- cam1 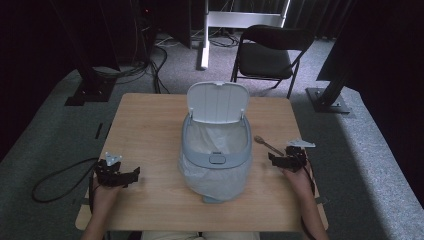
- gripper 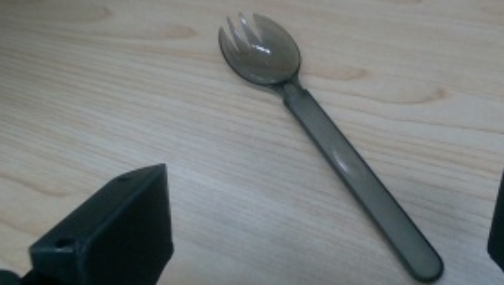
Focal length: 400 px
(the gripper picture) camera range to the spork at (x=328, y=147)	14.4 cm.
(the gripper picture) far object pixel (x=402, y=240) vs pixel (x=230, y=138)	Pixel (x=230, y=138).
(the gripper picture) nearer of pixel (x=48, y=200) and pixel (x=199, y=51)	Pixel (x=48, y=200).
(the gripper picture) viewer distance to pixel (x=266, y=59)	17.2 cm.
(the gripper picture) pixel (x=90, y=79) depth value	18.6 cm.
